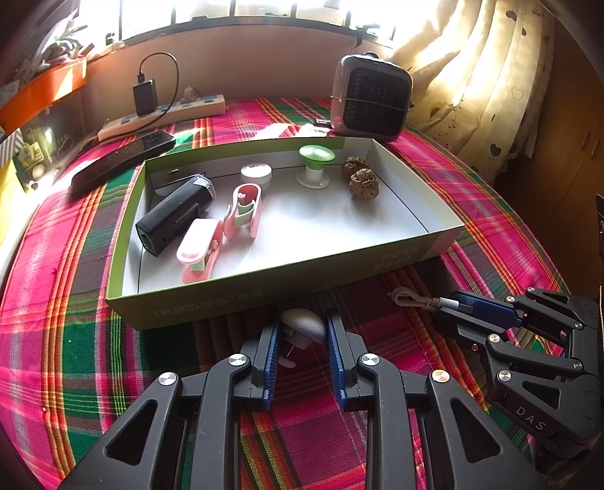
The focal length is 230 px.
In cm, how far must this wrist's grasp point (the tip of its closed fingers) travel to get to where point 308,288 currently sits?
1.7

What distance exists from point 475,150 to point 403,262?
0.80 metres

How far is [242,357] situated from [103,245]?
166 mm

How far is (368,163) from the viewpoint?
0.25 metres

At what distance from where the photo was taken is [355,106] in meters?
0.27

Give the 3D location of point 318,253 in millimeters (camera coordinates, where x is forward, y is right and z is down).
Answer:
(162, 12, -2)

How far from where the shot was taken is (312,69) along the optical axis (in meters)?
0.43

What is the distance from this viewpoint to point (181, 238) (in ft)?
0.50

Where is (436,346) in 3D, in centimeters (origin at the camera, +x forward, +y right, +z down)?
(12.7, 8.8, 5.9)

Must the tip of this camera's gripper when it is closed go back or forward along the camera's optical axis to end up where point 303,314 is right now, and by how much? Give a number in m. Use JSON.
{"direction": "back", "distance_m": 0.021}

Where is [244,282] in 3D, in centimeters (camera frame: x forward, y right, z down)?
(10.5, -2.7, 1.2)

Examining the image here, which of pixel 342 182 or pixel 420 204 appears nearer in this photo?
pixel 420 204

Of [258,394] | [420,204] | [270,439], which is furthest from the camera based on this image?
[420,204]

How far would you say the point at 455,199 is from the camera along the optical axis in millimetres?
252

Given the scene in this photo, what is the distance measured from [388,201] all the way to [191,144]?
0.25m

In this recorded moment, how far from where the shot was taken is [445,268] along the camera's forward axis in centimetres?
17.2

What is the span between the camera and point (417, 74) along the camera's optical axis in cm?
38.7

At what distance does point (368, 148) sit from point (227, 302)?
227mm

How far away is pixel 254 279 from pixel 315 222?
9.0 centimetres

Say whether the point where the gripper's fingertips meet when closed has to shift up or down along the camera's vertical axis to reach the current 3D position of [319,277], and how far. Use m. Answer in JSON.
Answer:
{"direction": "up", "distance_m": 0.023}

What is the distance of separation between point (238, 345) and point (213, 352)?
0.048 ft

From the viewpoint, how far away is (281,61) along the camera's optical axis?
404 mm

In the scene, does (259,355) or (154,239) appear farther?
(154,239)

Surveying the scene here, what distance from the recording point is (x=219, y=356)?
11.2cm

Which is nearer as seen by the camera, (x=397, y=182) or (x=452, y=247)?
(x=452, y=247)

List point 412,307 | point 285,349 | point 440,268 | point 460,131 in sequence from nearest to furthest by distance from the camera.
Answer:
point 285,349
point 412,307
point 440,268
point 460,131

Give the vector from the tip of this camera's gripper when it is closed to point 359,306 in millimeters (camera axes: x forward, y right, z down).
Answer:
(11, 36, -3)
